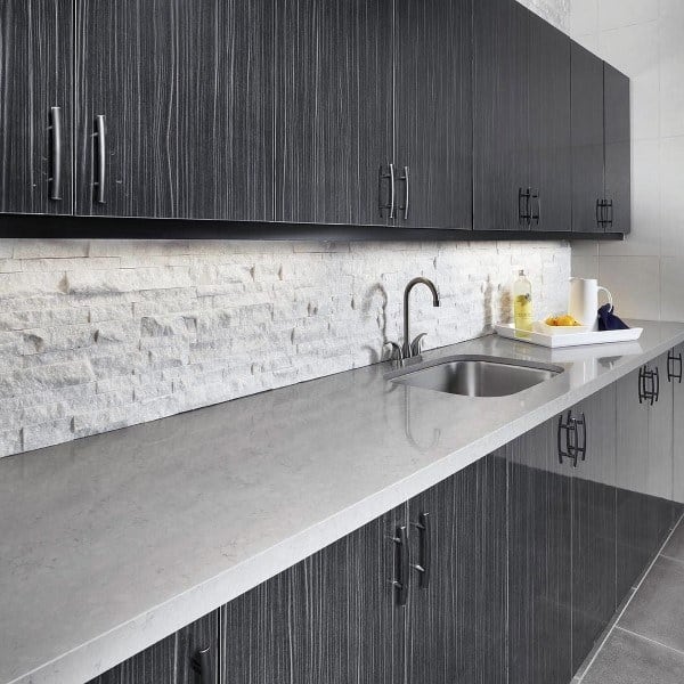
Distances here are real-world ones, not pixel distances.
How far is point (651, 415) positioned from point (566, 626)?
1233 millimetres

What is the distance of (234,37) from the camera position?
1.33m

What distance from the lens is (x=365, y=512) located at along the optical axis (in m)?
1.08

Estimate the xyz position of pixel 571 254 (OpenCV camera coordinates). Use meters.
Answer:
(1.24, -0.47, 3.56)

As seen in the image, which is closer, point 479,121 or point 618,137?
point 479,121

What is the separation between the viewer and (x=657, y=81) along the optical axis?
3.24 meters

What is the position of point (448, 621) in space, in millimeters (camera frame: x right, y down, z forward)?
(229, 602, 1416)

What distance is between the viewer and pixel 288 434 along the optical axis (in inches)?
56.7

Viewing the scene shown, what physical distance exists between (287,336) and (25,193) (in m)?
0.97

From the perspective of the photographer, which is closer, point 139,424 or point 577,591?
point 139,424

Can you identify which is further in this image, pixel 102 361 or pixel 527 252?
pixel 527 252

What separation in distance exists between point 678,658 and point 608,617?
0.80ft

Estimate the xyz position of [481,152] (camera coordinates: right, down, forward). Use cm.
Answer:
(45, -62, 214)

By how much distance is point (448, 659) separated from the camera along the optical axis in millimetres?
1416

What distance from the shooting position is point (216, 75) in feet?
4.26

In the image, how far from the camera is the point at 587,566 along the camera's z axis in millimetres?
2084

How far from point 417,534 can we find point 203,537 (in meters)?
0.52

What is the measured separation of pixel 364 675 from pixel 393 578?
0.18m

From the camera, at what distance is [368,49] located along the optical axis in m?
1.67

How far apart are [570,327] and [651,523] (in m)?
0.93

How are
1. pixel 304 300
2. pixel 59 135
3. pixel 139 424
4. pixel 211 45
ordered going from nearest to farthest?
1. pixel 59 135
2. pixel 211 45
3. pixel 139 424
4. pixel 304 300

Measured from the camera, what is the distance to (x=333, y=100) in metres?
1.57

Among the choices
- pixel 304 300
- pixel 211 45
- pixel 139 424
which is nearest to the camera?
pixel 211 45
